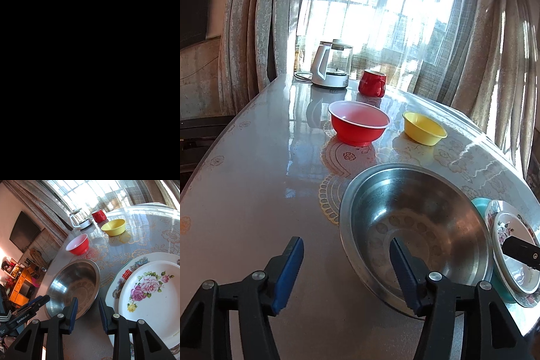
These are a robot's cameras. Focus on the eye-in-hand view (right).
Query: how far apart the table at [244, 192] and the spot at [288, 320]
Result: about 6.3 in
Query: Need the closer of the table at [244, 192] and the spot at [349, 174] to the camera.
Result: the table at [244, 192]
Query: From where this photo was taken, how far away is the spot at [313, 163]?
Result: about 10.3 in
